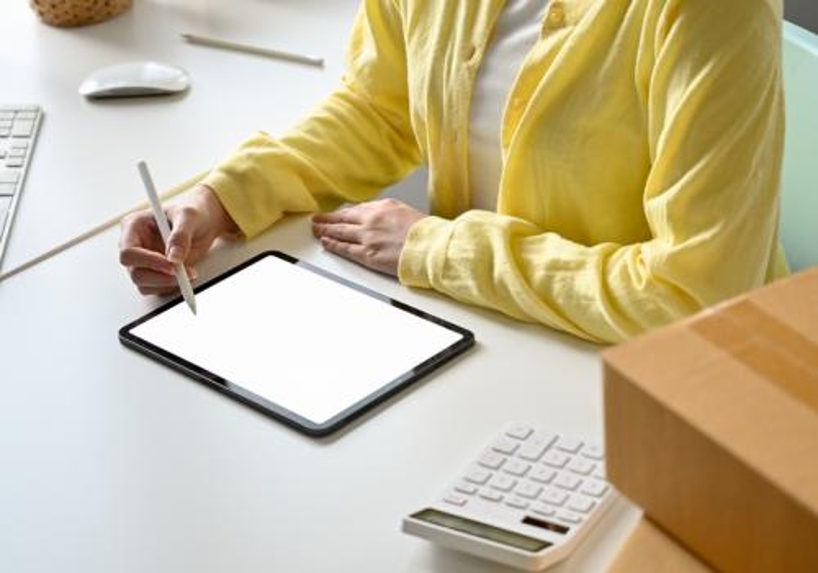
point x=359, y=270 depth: 174.3 cm
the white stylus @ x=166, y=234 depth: 174.7 cm
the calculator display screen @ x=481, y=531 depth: 140.6 cm
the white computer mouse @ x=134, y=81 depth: 210.4 cm
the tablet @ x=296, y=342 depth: 164.0 cm
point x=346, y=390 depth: 157.6 cm
